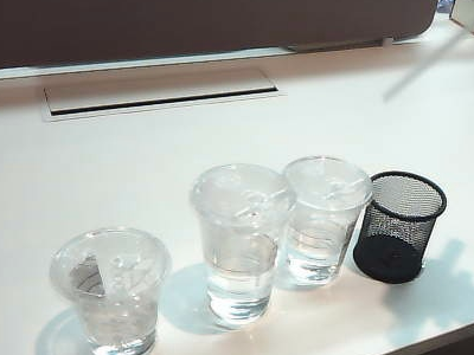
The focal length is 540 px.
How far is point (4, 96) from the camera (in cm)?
84.6
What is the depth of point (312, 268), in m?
0.59
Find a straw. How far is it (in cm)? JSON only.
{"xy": [428, 63], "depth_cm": 112.3}
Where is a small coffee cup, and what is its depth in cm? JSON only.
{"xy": [113, 290], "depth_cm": 44.8}
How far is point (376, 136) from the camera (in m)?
0.88
